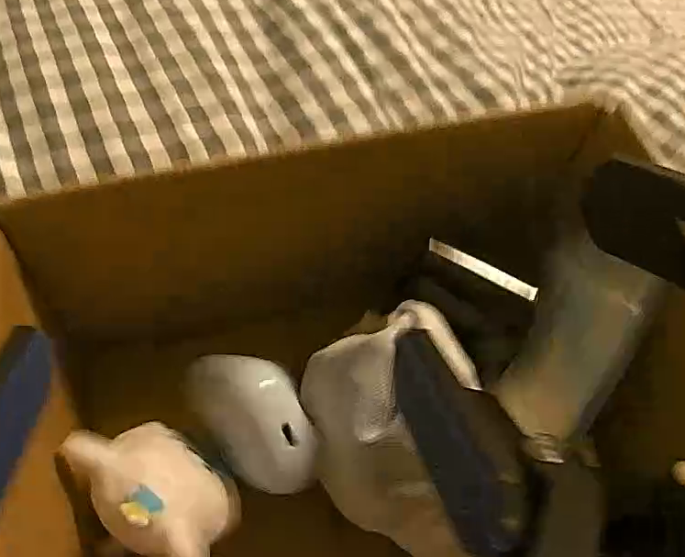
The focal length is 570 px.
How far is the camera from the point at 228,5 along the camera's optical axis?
0.32 m

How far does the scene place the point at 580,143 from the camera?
203mm

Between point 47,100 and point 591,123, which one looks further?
point 47,100

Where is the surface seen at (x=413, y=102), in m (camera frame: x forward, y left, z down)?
(0.304, -0.042, -0.096)

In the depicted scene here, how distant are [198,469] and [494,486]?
0.11 m

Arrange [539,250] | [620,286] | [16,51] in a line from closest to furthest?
[620,286] → [539,250] → [16,51]

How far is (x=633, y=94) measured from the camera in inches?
12.80

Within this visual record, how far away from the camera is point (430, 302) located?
7.37 inches

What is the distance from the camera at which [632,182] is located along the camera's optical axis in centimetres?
9.5

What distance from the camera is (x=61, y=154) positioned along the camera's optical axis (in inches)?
9.53

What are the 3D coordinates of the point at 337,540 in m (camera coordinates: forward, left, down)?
(0.203, -0.003, 0.101)

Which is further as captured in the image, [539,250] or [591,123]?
[539,250]

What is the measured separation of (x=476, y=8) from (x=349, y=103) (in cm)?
16.0

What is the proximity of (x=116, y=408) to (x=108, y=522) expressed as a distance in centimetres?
6.6

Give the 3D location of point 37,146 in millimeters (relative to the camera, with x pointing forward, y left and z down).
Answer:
(240, 148, -62)

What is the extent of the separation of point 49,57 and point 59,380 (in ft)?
0.64

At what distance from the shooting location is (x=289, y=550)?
0.647ft

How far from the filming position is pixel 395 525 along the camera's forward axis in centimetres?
17.6

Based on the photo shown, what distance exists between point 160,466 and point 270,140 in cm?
17.9

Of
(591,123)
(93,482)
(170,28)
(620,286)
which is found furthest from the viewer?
(170,28)

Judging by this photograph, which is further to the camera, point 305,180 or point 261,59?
point 261,59

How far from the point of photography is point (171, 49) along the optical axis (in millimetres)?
288

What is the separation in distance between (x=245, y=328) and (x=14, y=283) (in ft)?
0.35
